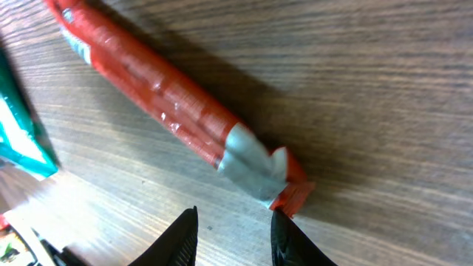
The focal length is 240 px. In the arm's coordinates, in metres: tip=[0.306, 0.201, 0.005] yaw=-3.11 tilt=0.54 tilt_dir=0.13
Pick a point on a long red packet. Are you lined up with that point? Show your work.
Long red packet: pixel (268, 174)
Going straight down, the gripper lands at: (253, 195)
Error right in the picture ≈ 0.011 m
Error up in the picture ≈ 0.023 m
Picture right, in the arm's axes = (cos(yaw), sin(yaw)) = (cos(-3.11), sin(-3.11)) = (-1.000, -0.032)
Picture up, in the arm's axes = (-sin(yaw), cos(yaw)) = (0.032, -1.000)
Move = error right × picture right + error up × picture up = 0.011 × (-1.000, -0.032) + 0.023 × (0.032, -1.000) = (-0.010, -0.023) m
Target = tip + move = (0.306, 0.201) + (-0.010, -0.023) = (0.296, 0.178) m
Length of the move = √((-0.010)² + (-0.023)²) = 0.025 m
Lined up (within 0.02 m)? 0.025 ≥ 0.02, so no
